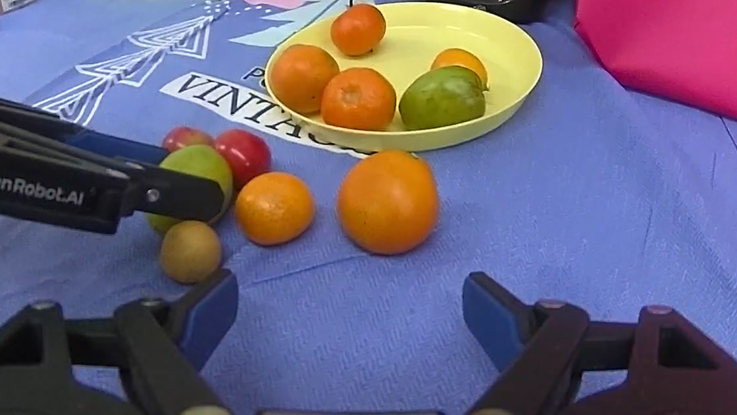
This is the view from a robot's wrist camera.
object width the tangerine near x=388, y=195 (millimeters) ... 43
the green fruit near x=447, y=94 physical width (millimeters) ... 31
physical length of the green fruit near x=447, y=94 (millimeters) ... 46
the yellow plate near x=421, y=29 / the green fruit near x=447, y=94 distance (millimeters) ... 154
